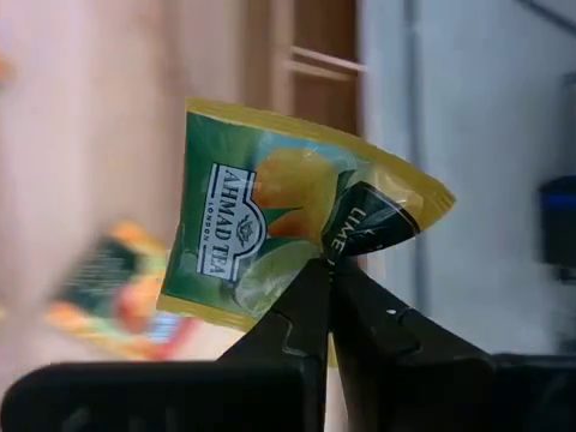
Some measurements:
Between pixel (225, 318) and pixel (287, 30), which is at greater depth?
My answer is pixel (287, 30).
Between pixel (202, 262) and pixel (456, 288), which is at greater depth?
My answer is pixel (456, 288).
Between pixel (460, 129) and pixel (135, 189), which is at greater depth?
My answer is pixel (460, 129).
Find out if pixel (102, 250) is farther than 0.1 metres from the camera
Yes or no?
yes
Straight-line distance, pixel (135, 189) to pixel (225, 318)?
approx 0.152 metres
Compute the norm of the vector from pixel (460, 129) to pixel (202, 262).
Roughly 1.885 metres.
